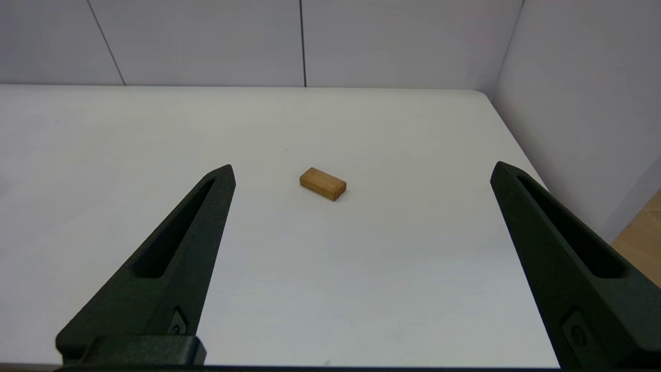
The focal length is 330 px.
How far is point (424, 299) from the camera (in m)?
0.328
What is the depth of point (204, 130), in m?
0.588
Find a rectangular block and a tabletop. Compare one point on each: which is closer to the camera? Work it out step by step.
Rectangular block: at (323, 183), depth ≈ 44.2 cm
Tabletop: at (104, 155), depth ≈ 53.1 cm
Comparison: 44.2 < 53.1
Closer: rectangular block
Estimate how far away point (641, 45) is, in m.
0.351
